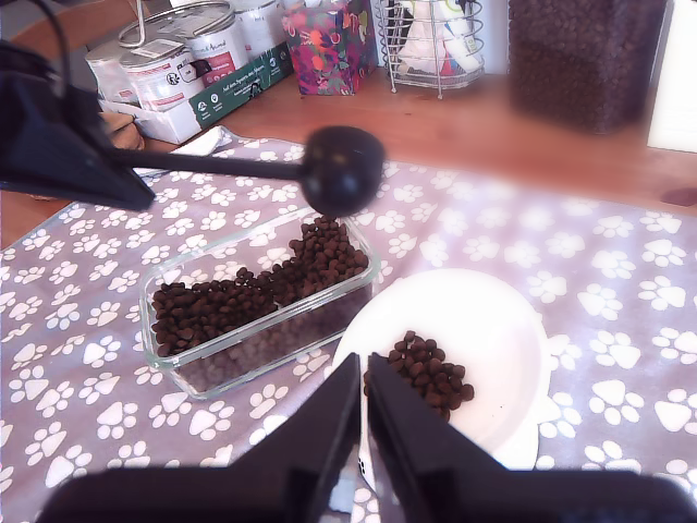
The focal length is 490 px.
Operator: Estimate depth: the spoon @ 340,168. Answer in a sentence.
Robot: Seen from the camera, the spoon @ 340,168 lies at a depth of 22.8 centimeters.
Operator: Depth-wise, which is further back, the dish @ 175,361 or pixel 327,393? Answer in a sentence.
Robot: Of the pair the dish @ 175,361 and pixel 327,393, the one farther out is the dish @ 175,361.
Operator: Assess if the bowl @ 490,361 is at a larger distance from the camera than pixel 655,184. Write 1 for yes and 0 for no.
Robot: 0
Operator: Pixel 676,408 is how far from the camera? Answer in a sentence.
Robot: From the look of it, pixel 676,408 is 30.9 centimeters from the camera.
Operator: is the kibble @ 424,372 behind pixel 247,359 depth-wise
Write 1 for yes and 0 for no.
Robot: 0
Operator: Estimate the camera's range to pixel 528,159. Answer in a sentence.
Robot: The camera is separated from pixel 528,159 by 54.9 centimeters.
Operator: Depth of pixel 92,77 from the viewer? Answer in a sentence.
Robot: The picture puts pixel 92,77 at a depth of 77.2 centimeters.
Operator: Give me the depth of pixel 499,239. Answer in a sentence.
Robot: The camera's distance to pixel 499,239 comes out to 45.8 centimeters.
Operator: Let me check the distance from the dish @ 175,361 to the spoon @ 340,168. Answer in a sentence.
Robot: The distance from the dish @ 175,361 to the spoon @ 340,168 is 19.4 centimeters.
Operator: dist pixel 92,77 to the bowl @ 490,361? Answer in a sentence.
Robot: The vector from pixel 92,77 to the bowl @ 490,361 has a length of 76.8 centimeters.
